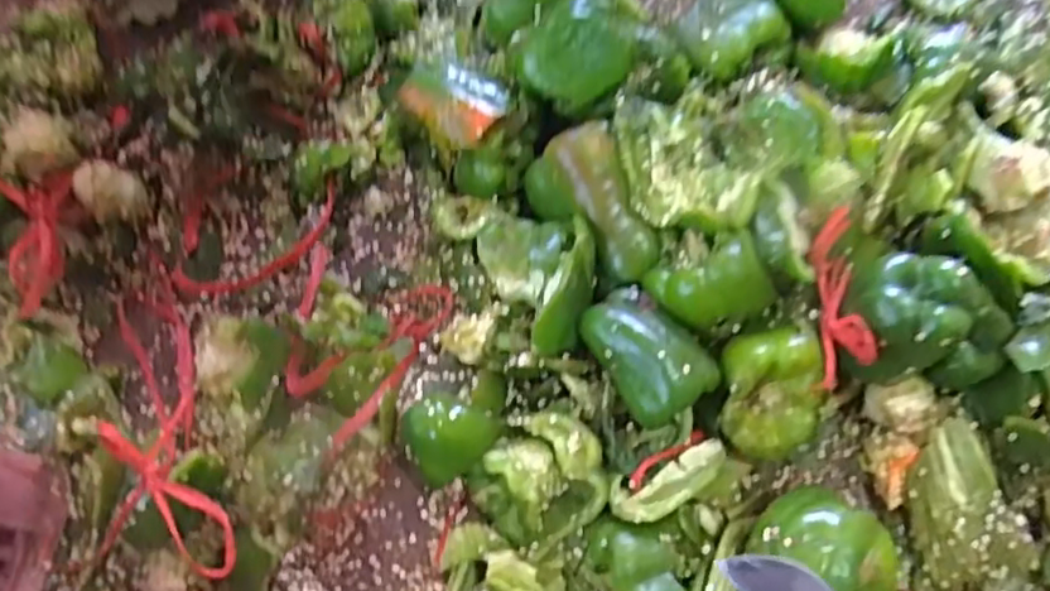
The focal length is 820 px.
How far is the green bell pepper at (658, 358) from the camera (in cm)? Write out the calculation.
Opposite edges: (610, 294), (691, 406)
Real size ≈ 8.5 cm
Apparent size = √((691 - 610)² + (406 - 294)²) = 138 px
Depth = focal length × real size / apparent size = 820 × 8.5 / 138 = 50.5 cm
